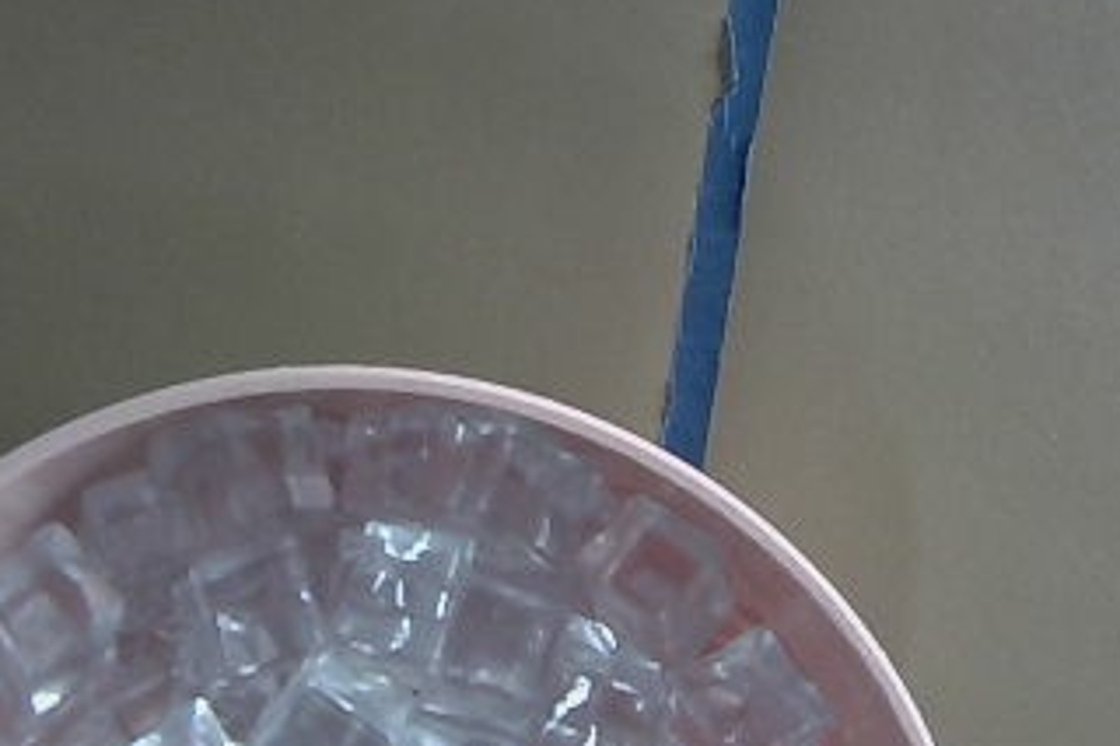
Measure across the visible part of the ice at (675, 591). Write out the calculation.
Physical size ≈ 2.9 cm
Edges: (600, 535), (720, 625)
Size in pixels = √((720 − 600)² + (625 − 535)²) = 150 px
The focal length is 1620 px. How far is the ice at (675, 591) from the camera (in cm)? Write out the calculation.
Depth = focal length × physical size ÷ size in pixels = 1620 × 2.9 ÷ 150 = 31.3 cm
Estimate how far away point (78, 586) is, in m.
0.291
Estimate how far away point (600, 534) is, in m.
0.295
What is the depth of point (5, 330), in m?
0.346
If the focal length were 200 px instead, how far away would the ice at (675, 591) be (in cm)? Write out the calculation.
Depth = focal length × physical size ÷ size in pixels = 200 × 2.9 ÷ 150 = 3.9 cm
